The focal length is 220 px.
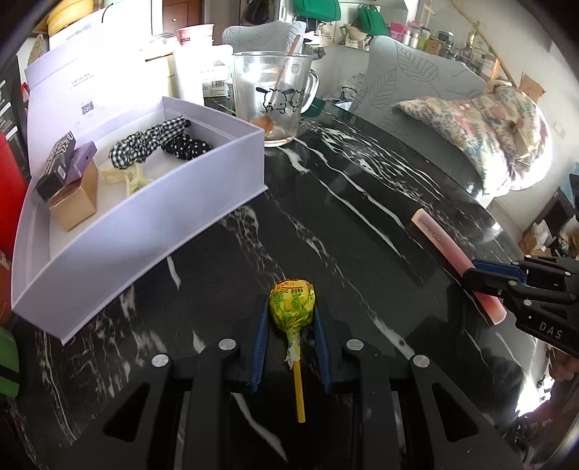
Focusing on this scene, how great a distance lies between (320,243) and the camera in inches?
6.40

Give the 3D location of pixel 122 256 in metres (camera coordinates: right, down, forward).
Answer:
(-0.105, 0.008, 0.112)

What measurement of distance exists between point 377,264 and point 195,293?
0.128 metres

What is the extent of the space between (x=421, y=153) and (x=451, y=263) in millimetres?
365

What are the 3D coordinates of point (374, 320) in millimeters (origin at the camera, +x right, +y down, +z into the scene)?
(55, 48, 129)

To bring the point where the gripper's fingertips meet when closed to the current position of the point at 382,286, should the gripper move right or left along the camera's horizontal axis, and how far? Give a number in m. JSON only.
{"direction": "right", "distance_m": 0.066}

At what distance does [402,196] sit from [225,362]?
22.1cm

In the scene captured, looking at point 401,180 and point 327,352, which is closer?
point 327,352

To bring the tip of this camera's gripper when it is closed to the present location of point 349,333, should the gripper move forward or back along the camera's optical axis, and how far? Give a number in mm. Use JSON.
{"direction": "back", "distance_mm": 43}

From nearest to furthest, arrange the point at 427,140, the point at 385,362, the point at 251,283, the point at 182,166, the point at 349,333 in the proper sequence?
1. the point at 385,362
2. the point at 349,333
3. the point at 182,166
4. the point at 251,283
5. the point at 427,140

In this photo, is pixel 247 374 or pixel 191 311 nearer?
pixel 247 374

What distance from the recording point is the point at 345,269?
0.150m

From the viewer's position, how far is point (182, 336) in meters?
0.114

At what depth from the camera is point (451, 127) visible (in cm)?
28.0

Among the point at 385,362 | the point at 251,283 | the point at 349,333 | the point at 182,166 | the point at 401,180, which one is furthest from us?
the point at 401,180

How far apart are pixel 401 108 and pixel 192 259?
465 millimetres

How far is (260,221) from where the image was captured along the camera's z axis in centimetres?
17.1

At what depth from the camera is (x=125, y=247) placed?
11.1 cm

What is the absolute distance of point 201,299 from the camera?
13.0 centimetres

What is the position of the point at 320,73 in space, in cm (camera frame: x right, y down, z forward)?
(31.9, -169.7, 169.6)

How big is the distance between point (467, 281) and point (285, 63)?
0.825 ft

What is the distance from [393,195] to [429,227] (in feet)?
0.179

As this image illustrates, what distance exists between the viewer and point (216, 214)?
164 millimetres

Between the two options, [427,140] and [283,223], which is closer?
[283,223]

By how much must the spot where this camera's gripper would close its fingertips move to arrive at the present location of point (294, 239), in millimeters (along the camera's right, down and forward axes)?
(5, -38, 32)

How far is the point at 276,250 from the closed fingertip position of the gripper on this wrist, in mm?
40

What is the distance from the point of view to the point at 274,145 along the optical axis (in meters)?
0.240
